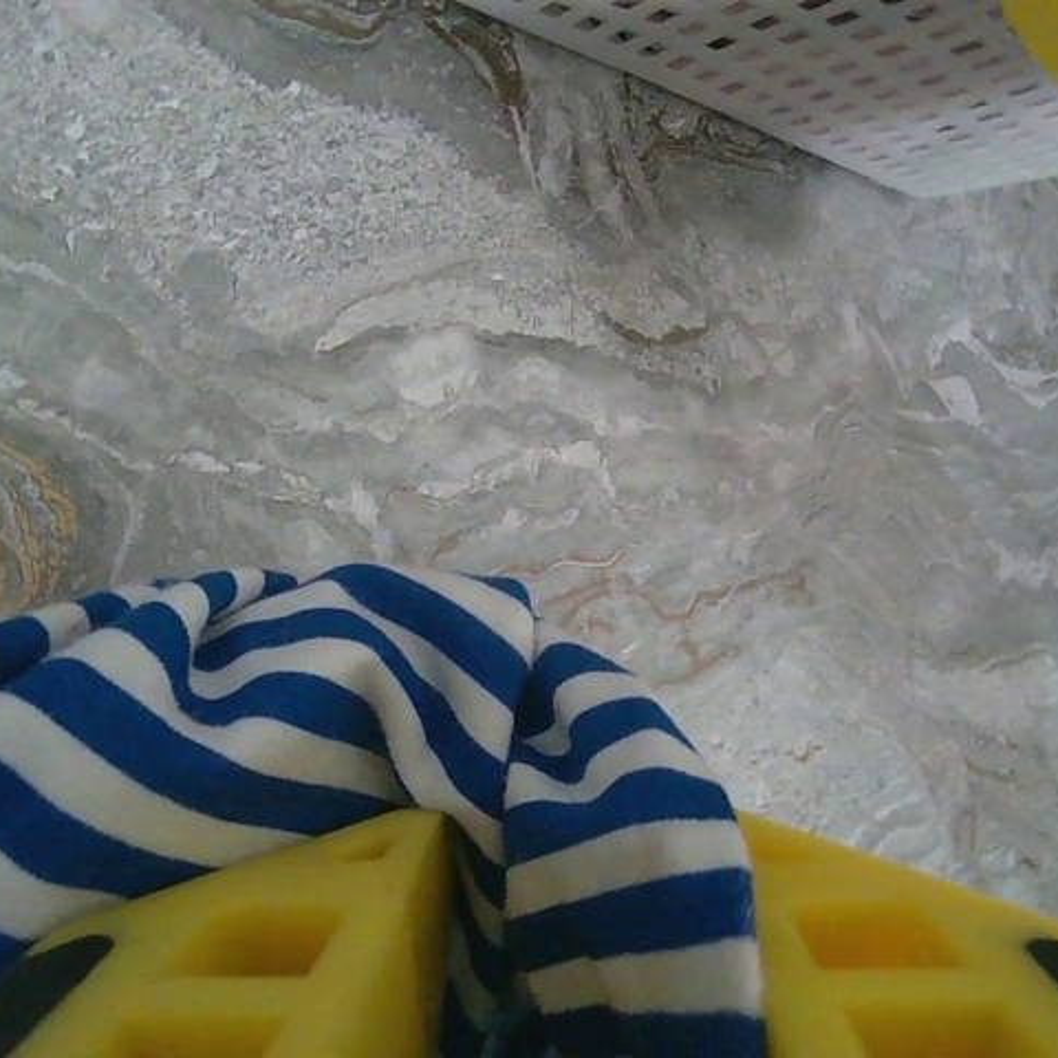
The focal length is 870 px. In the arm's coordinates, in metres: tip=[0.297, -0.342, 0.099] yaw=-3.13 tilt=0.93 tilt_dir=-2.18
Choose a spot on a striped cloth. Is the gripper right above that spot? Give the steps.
Striped cloth: pixel (67, 759)
Spot straight below the gripper: (291, 817)
Error right in the image ≈ -0.049 m
Error up in the image ≈ 0.010 m
Image right, in the arm's axes = (cos(yaw), sin(yaw)) = (cos(-3.13), sin(-3.13)) = (-1.000, -0.012)
Image up, in the arm's axes = (-sin(yaw), cos(yaw)) = (0.012, -1.000)
Move = error right * image right + error up * image up = -0.049 * (-1.000, -0.012) + 0.010 * (0.012, -1.000) = (0.049, -0.009) m
Target = tip + move = (0.297, -0.342) + (0.049, -0.009) = (0.346, -0.351) m
Length of the move = sqrt(0.049^2 + (-0.009)^2) = 0.050 m
Lined up (within 0.02 m)? 0.050 >= 0.02, so no
